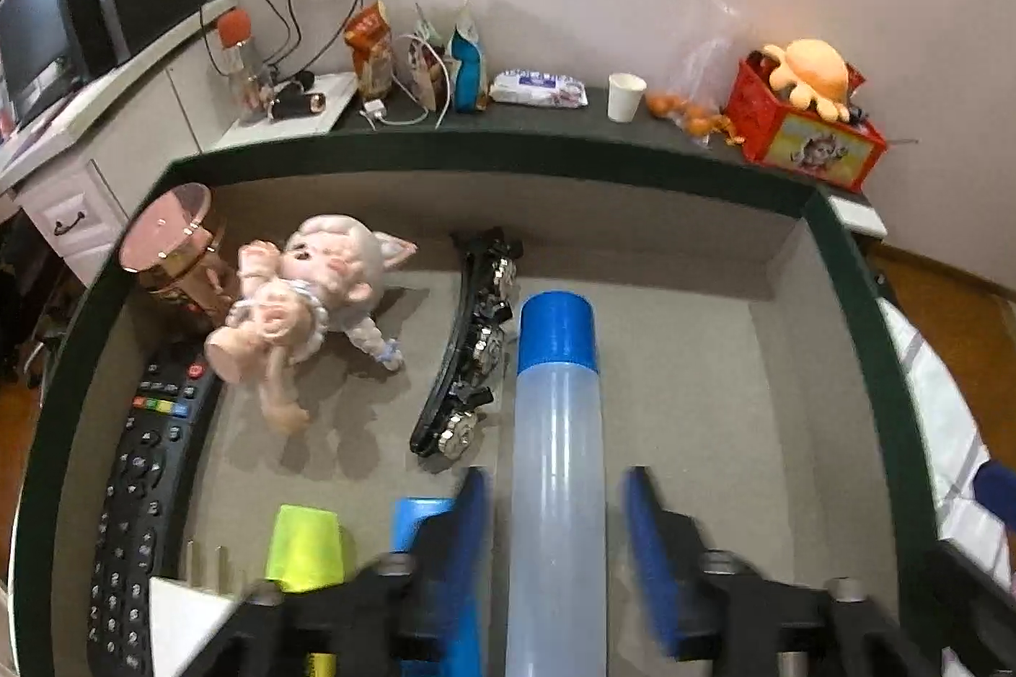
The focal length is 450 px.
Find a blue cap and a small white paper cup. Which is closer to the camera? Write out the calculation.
Blue cap: at (556, 318), depth ~ 13.6 cm
Small white paper cup: at (624, 96), depth ~ 74.0 cm
Depths: 13.6 < 74.0
Answer: blue cap
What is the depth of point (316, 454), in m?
0.131
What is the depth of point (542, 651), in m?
0.094
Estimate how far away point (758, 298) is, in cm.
17.7
